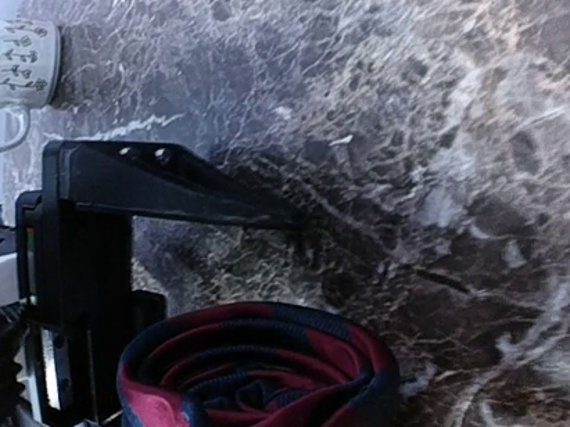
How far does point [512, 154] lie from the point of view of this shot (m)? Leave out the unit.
0.106
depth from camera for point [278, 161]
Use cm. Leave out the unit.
16.9
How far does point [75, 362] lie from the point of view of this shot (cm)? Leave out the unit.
17.2
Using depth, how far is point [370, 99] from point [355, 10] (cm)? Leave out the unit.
3.0
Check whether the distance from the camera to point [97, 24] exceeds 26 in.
No
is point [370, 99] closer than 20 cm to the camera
Yes
